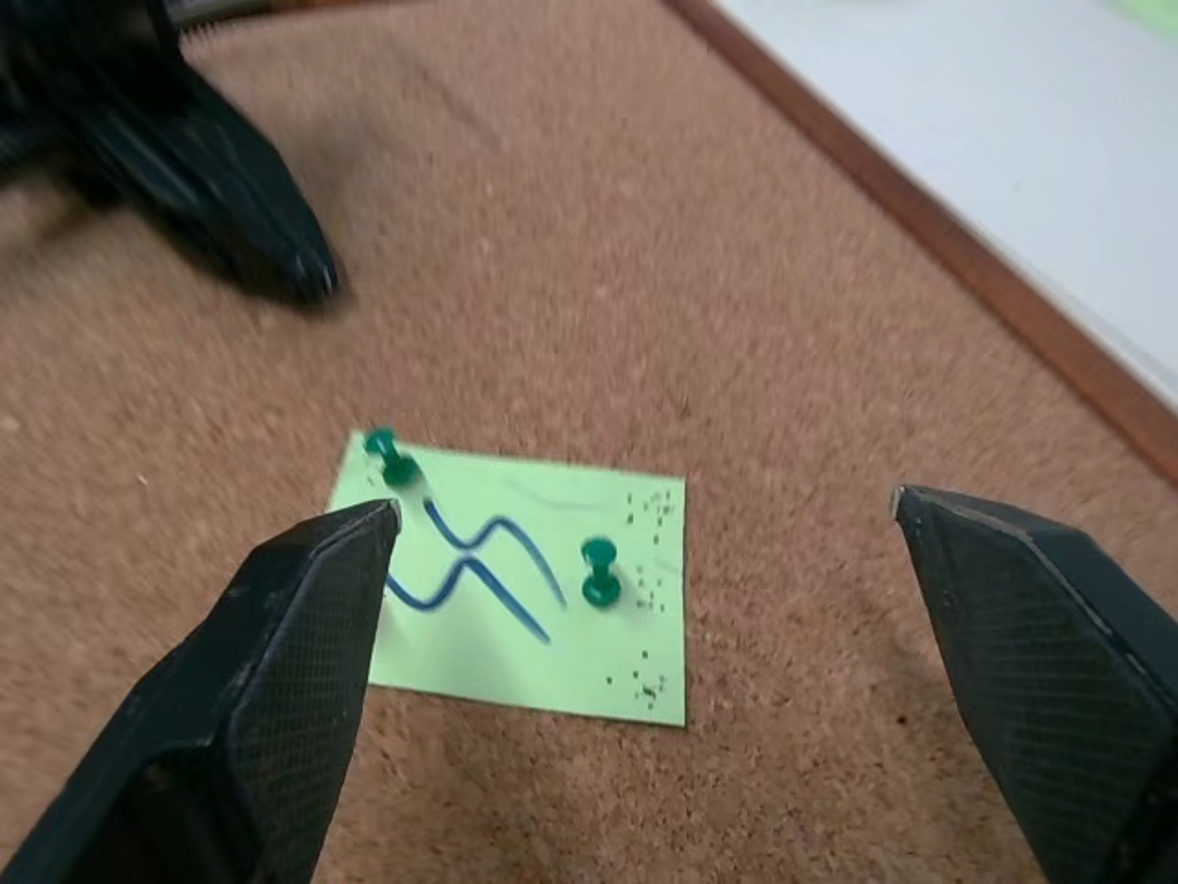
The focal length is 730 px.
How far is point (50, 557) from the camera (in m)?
0.14
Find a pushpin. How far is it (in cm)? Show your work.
Pixel: (602, 588)
Endpoints: (600, 538), (600, 606)
Size in the image = 606 - 538 = 68 px
Physical size ~ 1.3 cm
Depth = focal length * physical size / size in the image = 730 * 1.3 / 68 = 14.0 cm
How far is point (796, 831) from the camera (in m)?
0.12
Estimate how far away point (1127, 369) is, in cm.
18.6
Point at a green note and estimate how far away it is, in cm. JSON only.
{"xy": [534, 645], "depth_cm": 13.8}
